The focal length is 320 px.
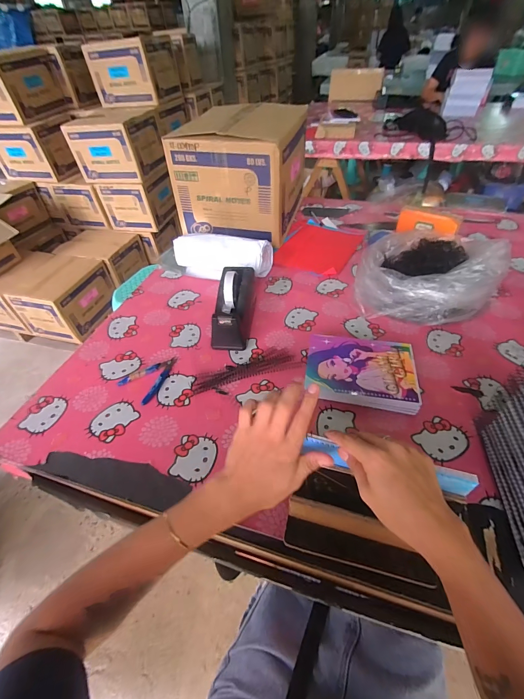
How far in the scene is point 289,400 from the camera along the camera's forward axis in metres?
0.37

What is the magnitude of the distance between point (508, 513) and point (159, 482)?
0.52 metres

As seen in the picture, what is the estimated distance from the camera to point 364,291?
749 millimetres

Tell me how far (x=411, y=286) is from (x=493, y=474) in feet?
1.25

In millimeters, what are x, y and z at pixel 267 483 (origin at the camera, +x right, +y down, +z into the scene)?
(6, 152, 363)

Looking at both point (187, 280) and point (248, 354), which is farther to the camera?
point (187, 280)

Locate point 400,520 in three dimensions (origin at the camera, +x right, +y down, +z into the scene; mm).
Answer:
(131, 161, 302)

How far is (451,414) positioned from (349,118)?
2.05 meters

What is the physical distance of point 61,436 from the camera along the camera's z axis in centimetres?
58.0

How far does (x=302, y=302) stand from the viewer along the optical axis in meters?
0.82

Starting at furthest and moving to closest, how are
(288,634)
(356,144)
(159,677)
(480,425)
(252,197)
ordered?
(356,144) > (159,677) > (252,197) > (480,425) > (288,634)

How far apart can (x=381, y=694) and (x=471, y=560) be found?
11.77 inches

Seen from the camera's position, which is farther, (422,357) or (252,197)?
(252,197)

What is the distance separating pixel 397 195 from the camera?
7.217ft

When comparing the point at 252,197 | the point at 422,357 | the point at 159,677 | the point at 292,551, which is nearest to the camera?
the point at 292,551

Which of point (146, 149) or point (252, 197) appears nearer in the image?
point (252, 197)

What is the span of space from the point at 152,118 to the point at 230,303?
2.03 m

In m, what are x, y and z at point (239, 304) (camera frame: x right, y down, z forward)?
(-0.050, -0.099, 0.710)

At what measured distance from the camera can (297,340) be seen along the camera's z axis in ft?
2.38

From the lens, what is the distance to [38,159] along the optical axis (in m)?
2.15

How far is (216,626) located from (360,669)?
862 millimetres

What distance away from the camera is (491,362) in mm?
657

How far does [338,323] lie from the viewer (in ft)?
2.50
